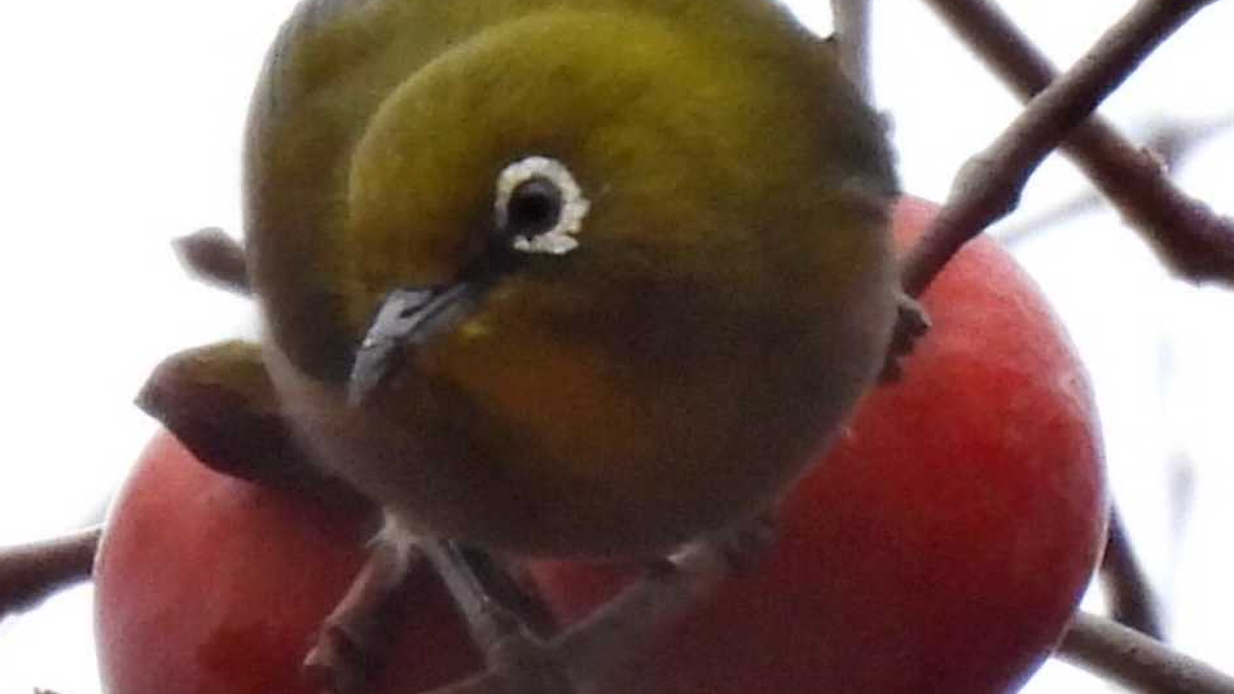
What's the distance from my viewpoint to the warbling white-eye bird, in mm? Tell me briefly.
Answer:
Approximately 420 mm.
